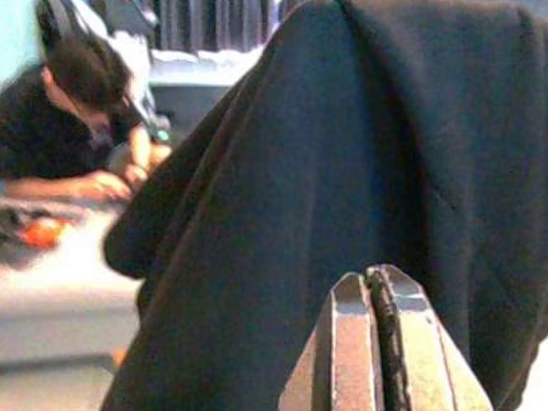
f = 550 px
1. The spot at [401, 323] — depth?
about 0.081m
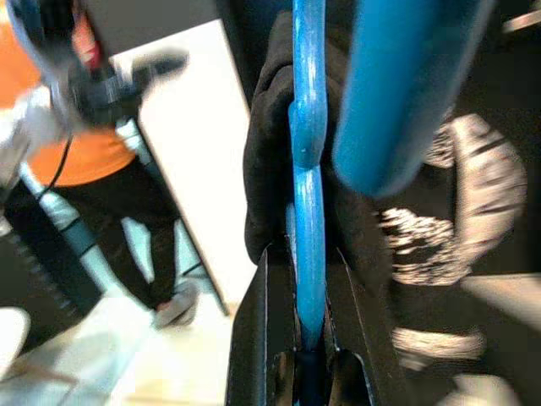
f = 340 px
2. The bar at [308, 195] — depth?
about 0.074m
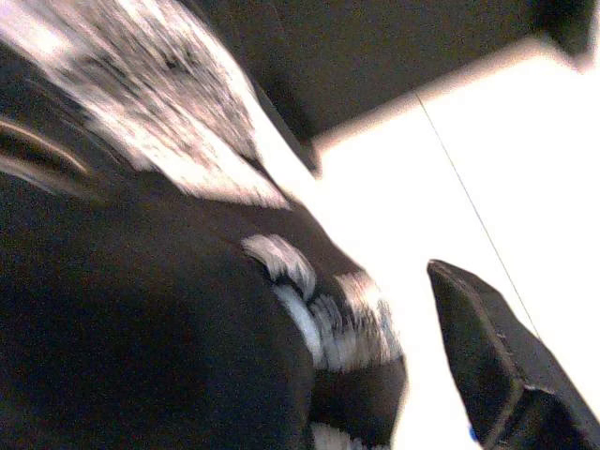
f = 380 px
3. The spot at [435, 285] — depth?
about 0.106m
